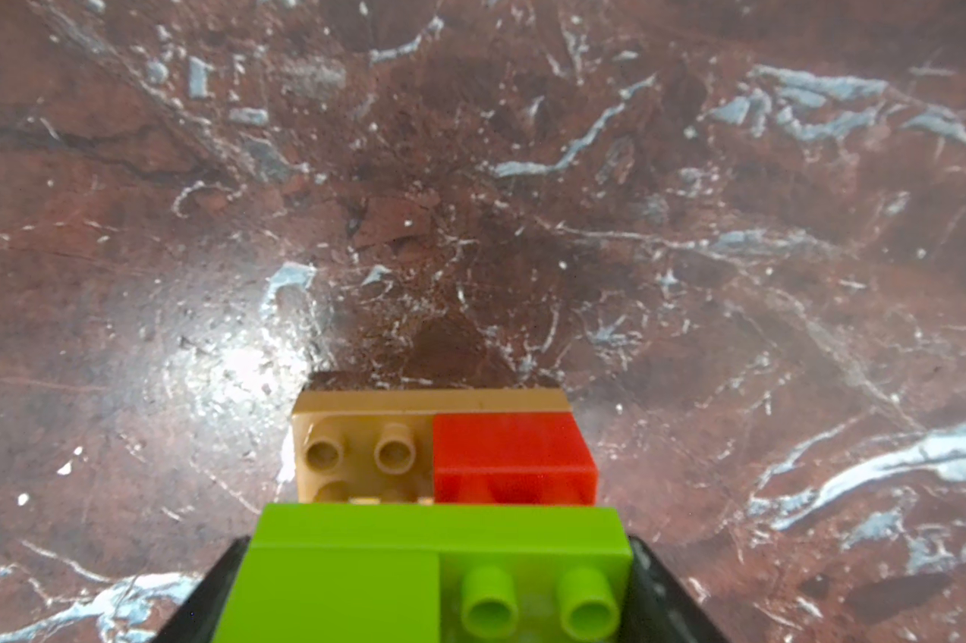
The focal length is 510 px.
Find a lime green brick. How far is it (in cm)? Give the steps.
Pixel: (326, 614)
Edges: (223, 612), (439, 616)
Span in the image = sqrt((439 - 223)**2 + (616 - 612)**2) = 216 px
Physical span ~ 3.1 cm
Distance from the camera = focal length * physical span / span in the image = 510 * 3.1 / 216 = 7.3 cm
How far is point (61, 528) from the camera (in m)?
0.135
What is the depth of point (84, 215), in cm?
11.2
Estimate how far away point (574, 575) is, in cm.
8.3
